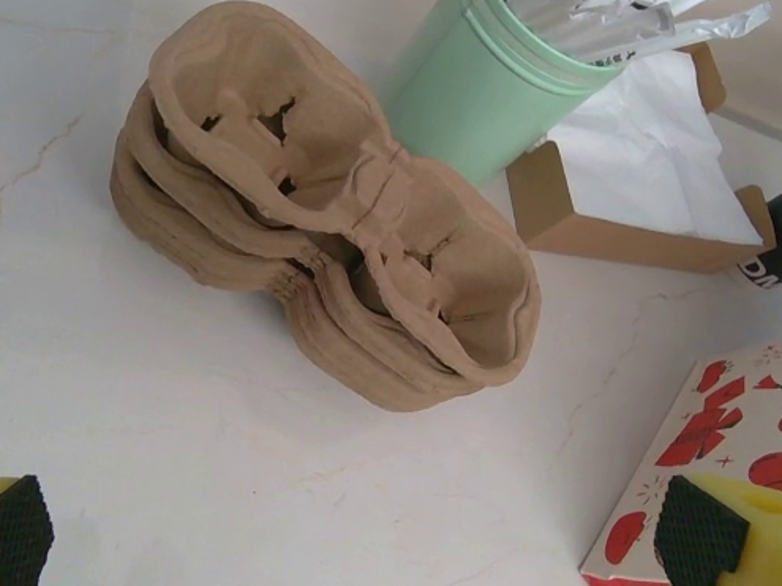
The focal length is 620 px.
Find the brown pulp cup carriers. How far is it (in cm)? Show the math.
Position in the image: (321, 214)
Opposite edges: (147, 77), (525, 361)
Span in pixels = sqrt((525 - 147)^2 + (361 - 77)^2) = 473 px
Actual span: about 20.5 cm
Distance from the camera = focal length * actual span / span in pixels = 620 * 20.5 / 473 = 26.9 cm
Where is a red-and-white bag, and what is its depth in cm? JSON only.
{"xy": [733, 450], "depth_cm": 35.3}
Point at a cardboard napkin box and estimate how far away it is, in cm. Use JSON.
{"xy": [639, 166], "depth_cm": 47.1}
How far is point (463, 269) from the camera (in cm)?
34.0
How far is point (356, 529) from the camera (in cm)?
33.5
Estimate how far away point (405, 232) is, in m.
0.333
